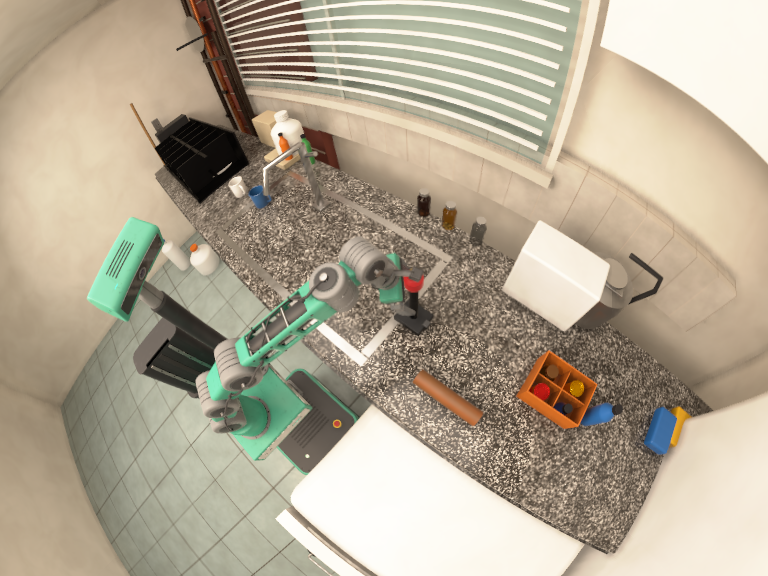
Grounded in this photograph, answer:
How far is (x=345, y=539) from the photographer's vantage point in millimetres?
702

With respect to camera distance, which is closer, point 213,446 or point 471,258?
point 471,258

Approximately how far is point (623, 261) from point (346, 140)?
1.775 m

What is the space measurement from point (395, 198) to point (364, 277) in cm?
90.1

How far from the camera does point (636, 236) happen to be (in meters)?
0.811

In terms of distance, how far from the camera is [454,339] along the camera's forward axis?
0.971 m

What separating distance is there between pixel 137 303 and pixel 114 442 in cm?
148.3

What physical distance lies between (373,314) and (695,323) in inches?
57.72

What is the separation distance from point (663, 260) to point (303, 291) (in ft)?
4.190

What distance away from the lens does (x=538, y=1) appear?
0.449 metres

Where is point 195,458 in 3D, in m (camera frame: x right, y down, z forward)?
(-1.403, 1.269, 1.579)

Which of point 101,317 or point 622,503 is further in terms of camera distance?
point 101,317

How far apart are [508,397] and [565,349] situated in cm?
29.1

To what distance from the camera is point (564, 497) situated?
2.121 feet

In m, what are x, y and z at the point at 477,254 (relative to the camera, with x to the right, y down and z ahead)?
(0.380, -0.136, 1.134)

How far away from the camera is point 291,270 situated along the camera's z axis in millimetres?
1178

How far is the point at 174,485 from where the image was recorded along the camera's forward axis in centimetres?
145.6

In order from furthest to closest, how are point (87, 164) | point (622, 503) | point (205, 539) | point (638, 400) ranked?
point (87, 164)
point (205, 539)
point (638, 400)
point (622, 503)

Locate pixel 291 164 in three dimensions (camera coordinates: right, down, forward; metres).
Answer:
(-0.548, -0.732, 1.556)

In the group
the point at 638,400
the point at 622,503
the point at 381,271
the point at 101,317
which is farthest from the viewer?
the point at 101,317

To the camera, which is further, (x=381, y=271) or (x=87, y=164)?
(x=87, y=164)

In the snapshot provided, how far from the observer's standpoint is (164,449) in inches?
63.06

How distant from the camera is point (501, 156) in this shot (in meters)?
1.002
